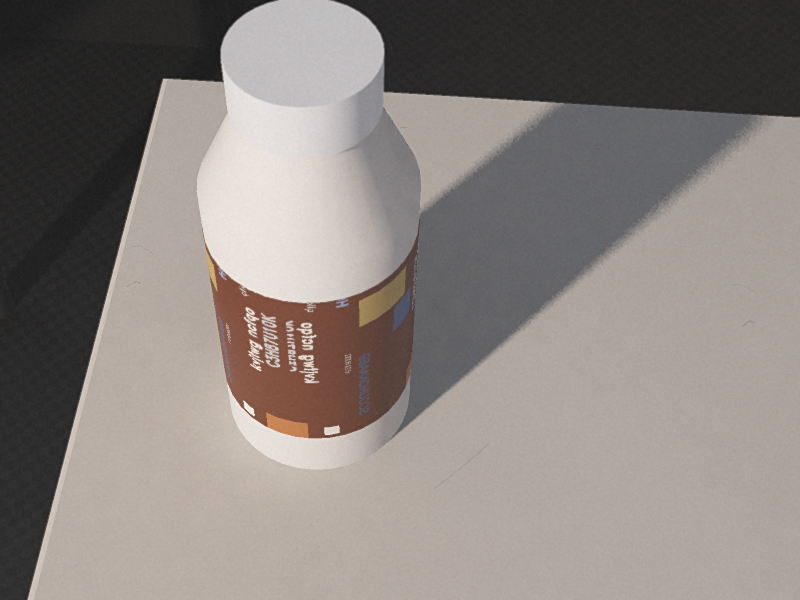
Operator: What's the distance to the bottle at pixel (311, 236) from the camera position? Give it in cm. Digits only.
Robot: 23.9
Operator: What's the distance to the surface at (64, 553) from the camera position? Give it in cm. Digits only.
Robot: 29.0
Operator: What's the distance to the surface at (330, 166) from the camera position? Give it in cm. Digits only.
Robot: 23.3
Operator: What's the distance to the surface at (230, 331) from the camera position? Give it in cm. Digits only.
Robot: 27.3
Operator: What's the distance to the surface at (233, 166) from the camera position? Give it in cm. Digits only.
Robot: 23.8
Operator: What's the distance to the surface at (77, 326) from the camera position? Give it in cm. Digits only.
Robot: 110.1
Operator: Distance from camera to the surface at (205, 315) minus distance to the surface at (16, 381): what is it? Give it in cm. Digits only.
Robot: -73.1
